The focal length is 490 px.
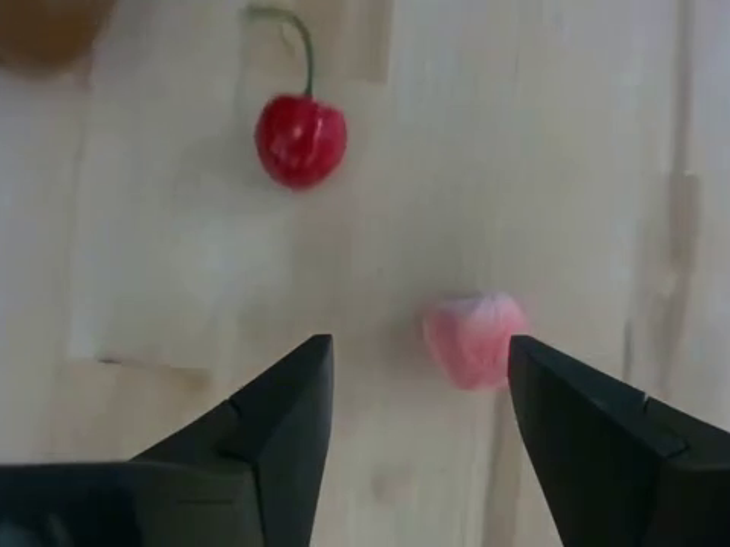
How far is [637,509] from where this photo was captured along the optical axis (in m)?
0.062

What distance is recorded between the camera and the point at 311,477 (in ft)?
0.273

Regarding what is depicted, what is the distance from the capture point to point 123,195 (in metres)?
0.152

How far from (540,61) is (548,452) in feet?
0.428

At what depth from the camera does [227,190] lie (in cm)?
15.4

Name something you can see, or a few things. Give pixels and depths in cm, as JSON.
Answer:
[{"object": "red cherry", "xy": [300, 140], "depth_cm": 13.5}]

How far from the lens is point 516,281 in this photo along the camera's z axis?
0.161m

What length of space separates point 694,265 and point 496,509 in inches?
4.26

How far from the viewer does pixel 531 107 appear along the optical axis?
162 millimetres

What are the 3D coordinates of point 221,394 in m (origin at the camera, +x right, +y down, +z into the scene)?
(-0.044, 0.037, 0.154)

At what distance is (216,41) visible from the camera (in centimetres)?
15.4

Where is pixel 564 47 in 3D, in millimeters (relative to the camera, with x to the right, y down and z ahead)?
(67, -76, 163)

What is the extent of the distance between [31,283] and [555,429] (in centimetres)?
14.9

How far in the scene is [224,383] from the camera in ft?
0.504

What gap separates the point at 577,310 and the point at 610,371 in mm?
24
